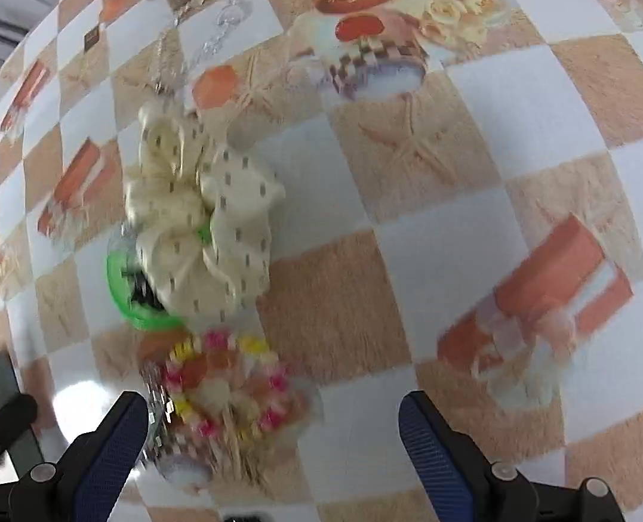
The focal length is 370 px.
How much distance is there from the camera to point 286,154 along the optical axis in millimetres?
179

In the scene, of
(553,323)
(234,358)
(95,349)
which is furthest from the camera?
(95,349)

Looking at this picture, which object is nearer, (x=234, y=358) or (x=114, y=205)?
(x=234, y=358)

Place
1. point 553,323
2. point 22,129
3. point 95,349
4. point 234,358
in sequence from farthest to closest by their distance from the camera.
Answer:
point 22,129, point 95,349, point 234,358, point 553,323

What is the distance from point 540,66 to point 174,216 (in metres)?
0.198

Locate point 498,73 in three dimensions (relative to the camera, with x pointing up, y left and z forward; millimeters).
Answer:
(95, -91, 152)

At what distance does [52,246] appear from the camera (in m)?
0.230

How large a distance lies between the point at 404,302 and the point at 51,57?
386mm

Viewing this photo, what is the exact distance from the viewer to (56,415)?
0.224 m

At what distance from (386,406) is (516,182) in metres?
0.119

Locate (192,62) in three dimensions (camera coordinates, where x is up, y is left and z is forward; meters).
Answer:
(0.129, 0.077, 0.201)

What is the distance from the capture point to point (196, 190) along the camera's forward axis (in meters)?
0.160

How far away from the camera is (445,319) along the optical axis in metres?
0.155

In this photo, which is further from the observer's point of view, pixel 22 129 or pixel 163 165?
pixel 22 129

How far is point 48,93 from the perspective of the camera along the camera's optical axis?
0.814 ft

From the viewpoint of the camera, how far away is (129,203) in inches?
6.05

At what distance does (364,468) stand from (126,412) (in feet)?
0.392

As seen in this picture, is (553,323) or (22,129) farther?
(22,129)

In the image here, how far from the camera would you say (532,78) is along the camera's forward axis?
14.7 centimetres

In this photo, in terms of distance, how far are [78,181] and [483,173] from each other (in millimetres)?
261

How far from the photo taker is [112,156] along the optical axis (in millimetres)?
215

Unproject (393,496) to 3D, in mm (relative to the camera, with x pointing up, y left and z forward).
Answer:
(-114, -39, 153)

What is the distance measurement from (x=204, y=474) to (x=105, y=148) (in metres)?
0.226
